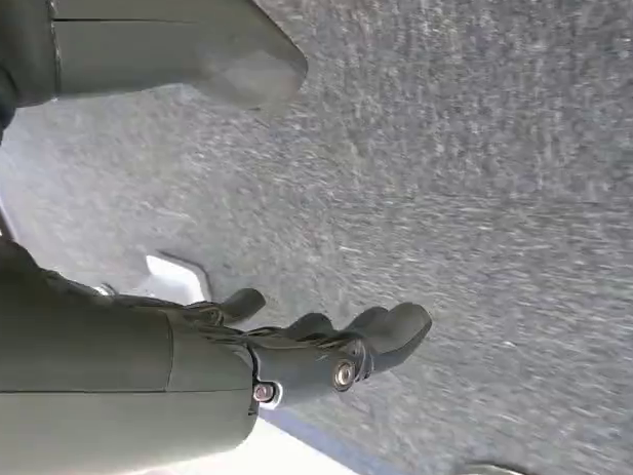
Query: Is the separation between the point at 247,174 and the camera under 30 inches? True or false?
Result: False
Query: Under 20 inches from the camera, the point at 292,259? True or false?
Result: False
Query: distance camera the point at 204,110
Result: ~40.0 inches
